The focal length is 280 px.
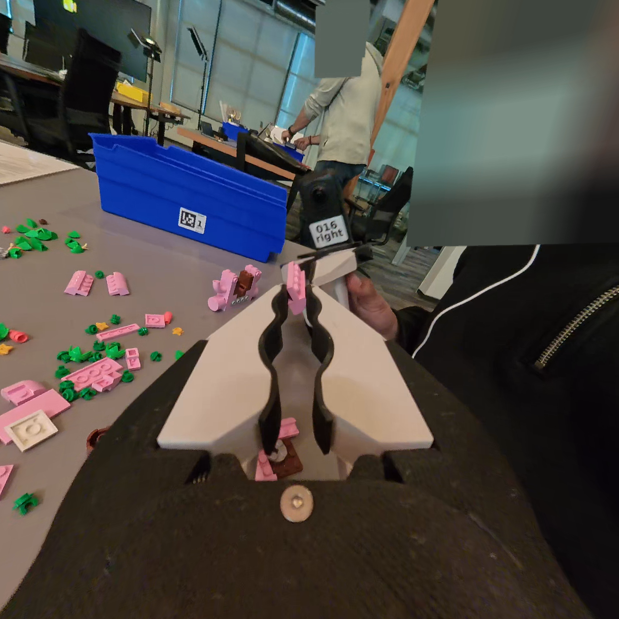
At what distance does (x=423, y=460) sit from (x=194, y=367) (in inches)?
2.57

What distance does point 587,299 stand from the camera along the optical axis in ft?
0.669

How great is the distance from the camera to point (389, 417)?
7.0 cm

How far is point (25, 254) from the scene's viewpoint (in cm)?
27.4

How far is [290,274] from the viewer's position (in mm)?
150

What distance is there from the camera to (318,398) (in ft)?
0.246

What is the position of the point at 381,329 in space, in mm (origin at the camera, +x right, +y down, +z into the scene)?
(81, 24, 316)

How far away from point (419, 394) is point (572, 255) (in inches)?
9.39

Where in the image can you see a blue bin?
(189, 194)

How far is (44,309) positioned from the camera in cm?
22.6

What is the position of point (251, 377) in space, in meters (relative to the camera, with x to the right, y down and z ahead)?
(-0.017, 0.020, 0.080)

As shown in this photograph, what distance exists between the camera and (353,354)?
9.0cm

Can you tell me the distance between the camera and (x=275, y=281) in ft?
1.447

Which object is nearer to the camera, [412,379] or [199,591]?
[199,591]

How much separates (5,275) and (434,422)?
353 millimetres

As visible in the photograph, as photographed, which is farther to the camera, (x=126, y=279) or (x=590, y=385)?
(x=126, y=279)

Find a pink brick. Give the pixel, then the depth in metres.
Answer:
(295, 287), 0.143 metres

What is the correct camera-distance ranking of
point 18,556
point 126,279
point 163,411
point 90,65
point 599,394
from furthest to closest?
point 90,65 → point 126,279 → point 599,394 → point 18,556 → point 163,411

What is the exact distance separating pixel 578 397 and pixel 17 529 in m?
0.321
